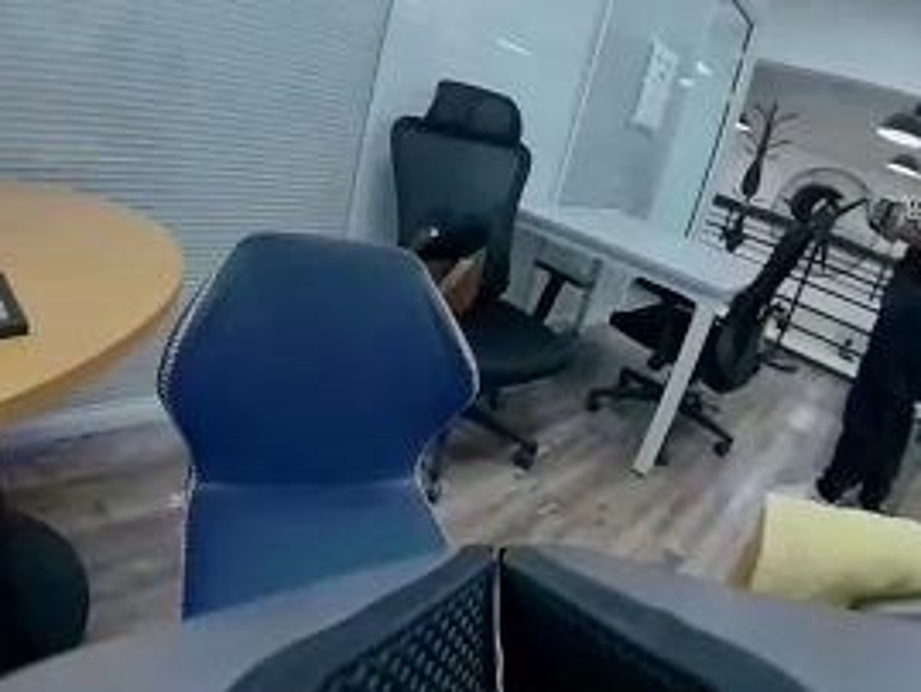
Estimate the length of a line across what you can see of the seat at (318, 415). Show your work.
Physical size ≈ 42.5 cm
Edges: (179, 429), (468, 401)
Size in the image = √((468 - 179)² + (429 - 401)²) = 290 px
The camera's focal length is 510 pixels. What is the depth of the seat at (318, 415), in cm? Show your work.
Distance from the camera = focal length · physical size / size in the image = 510 · 42.5 / 290 = 74.7 cm
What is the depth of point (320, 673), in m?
0.061
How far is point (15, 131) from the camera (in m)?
0.843
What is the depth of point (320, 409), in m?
0.727
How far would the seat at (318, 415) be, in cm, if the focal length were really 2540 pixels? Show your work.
Distance from the camera = focal length · physical size / size in the image = 2540 · 42.5 / 290 = 372.2 cm
